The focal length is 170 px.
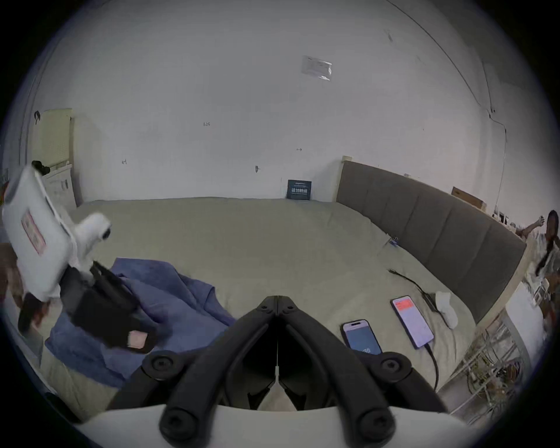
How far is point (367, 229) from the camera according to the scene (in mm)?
694

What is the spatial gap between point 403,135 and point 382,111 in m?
0.337

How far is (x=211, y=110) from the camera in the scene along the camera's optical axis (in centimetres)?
80.2

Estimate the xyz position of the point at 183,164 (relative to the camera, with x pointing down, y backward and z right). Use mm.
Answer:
(-389, -905, -625)

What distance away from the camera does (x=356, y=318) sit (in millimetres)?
321

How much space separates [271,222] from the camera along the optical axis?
0.728 meters

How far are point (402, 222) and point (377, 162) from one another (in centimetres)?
84.9

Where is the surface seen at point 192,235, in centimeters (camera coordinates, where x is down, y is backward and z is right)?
(4.0, -55.4, -32.0)

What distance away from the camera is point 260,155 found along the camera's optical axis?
1004 millimetres

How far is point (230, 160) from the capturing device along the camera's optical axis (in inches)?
38.44

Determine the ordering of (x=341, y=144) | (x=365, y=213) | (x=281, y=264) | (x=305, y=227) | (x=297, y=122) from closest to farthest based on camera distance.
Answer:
(x=281, y=264) → (x=305, y=227) → (x=365, y=213) → (x=297, y=122) → (x=341, y=144)

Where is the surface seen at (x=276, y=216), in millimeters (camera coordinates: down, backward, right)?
(-36, -784, -19)

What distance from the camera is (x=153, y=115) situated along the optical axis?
2.307ft

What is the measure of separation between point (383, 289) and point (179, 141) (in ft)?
4.113

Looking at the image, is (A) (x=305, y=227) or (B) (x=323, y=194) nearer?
(A) (x=305, y=227)

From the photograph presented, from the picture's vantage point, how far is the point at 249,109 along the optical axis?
0.855 m

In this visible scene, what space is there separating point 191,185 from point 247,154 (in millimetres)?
420

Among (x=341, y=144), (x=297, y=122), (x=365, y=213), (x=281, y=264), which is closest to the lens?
(x=281, y=264)

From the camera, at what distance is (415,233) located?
0.520 meters

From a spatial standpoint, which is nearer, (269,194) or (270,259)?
(270,259)

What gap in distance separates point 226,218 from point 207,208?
165 millimetres

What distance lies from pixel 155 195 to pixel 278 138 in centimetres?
93.4

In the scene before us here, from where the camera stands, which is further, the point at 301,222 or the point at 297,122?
the point at 297,122
